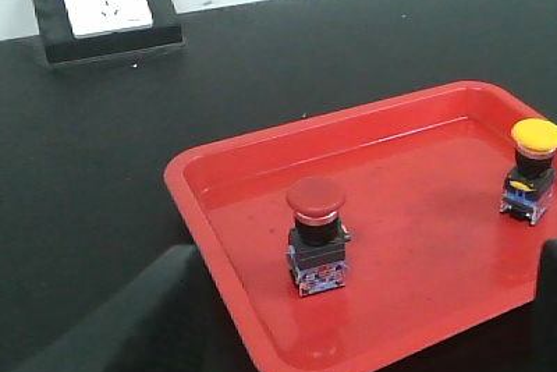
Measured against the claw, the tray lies right.
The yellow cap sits 412 mm from the gripper's fingertips.
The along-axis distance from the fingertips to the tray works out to 321 mm.
